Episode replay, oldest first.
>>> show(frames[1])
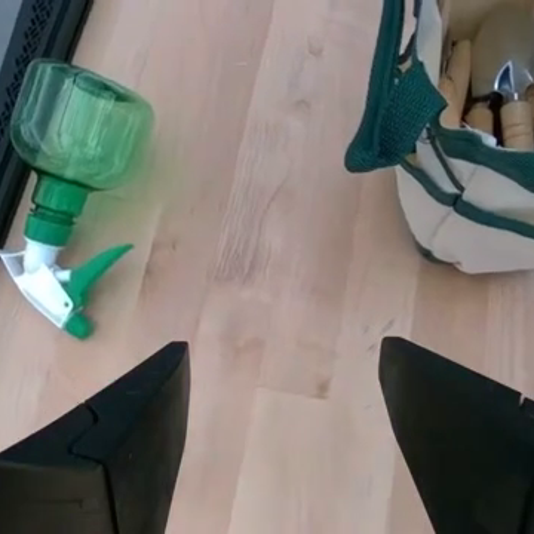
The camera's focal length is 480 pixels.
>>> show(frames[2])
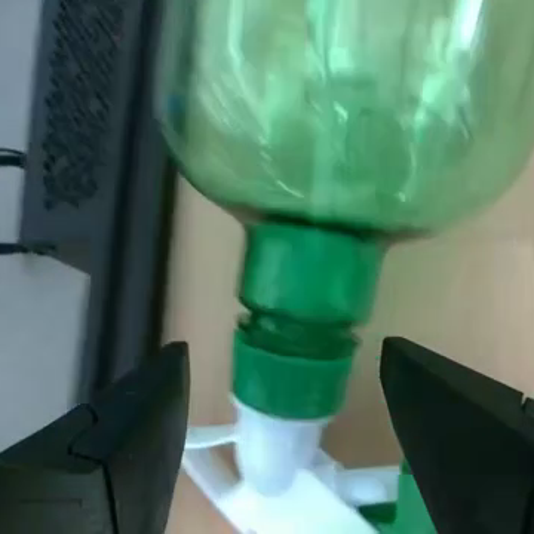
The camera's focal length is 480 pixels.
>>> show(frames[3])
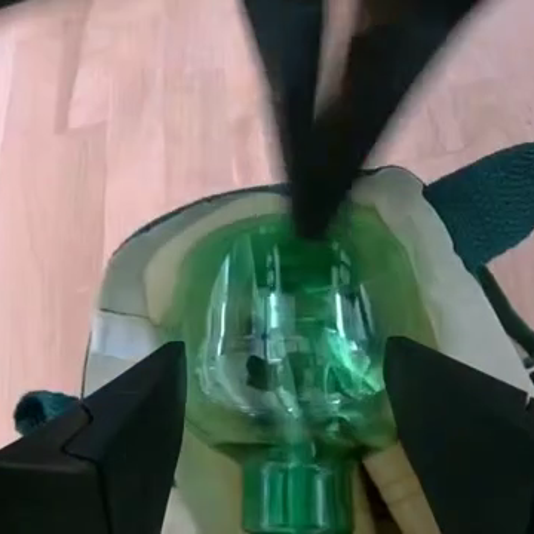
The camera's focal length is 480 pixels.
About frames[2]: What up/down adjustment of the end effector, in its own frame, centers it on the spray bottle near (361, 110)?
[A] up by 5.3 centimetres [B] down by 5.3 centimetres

A

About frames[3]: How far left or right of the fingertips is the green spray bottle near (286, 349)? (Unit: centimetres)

right by 0.2 centimetres

